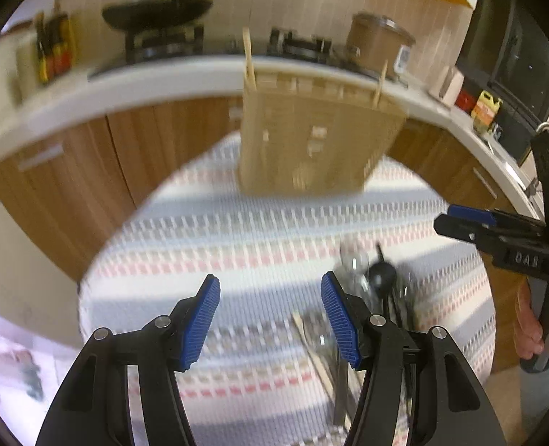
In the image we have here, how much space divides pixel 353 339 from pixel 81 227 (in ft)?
2.085

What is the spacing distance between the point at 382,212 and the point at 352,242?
0.086 metres

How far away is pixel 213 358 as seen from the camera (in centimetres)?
16.5

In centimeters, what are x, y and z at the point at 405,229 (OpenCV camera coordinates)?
(19.7, 1.0, 29.2)

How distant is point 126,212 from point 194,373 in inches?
17.86

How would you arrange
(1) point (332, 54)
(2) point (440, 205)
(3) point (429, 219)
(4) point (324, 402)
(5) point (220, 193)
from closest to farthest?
(4) point (324, 402)
(5) point (220, 193)
(3) point (429, 219)
(2) point (440, 205)
(1) point (332, 54)

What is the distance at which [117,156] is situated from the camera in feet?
1.124

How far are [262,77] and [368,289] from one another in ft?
0.865

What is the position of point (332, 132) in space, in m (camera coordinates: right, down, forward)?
(0.060, -0.093, 0.210)

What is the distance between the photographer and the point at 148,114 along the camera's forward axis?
307mm

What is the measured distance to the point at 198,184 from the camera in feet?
0.905

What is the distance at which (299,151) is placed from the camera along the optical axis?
227 mm

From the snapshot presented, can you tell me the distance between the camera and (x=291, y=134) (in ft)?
0.676

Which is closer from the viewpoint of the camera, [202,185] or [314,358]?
[314,358]

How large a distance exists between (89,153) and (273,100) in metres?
0.377

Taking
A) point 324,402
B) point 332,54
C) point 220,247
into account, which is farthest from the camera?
point 332,54

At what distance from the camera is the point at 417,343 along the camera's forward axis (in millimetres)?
64

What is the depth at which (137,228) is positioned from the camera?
0.224 metres

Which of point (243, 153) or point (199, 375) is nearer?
point (199, 375)

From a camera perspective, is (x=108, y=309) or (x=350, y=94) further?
(x=350, y=94)

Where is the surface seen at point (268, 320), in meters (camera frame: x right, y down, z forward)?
(-0.006, 0.091, 0.194)

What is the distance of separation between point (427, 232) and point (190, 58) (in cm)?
52.1

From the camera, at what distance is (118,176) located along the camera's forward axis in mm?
376
